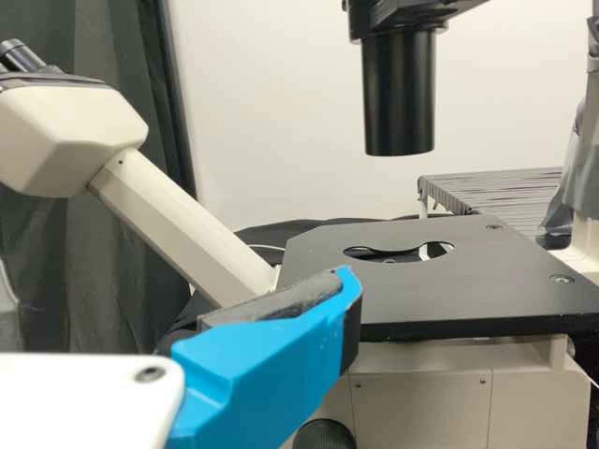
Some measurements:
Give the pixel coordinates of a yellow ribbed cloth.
Can't see any yellow ribbed cloth
Give the pixel coordinates of the microscope stage.
(468,280)
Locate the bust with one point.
Not found
